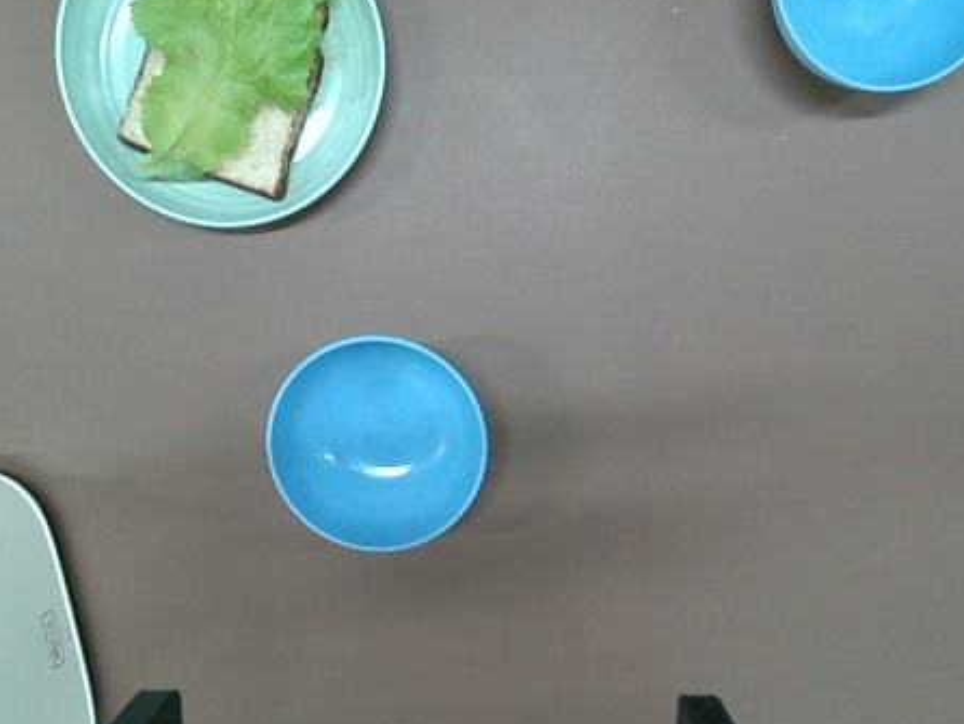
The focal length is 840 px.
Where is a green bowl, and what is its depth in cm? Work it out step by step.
Position in the image: (98, 39)
Endpoints: (57, 56), (383, 56)
Apparent span = 383 − 57 = 326 px
Real span ≈ 19.8 cm
Distance = focal length × real span / apparent span = 840 × 19.8 / 326 = 51.0 cm
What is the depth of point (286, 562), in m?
0.58
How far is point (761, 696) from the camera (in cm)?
59.0
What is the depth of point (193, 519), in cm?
57.5
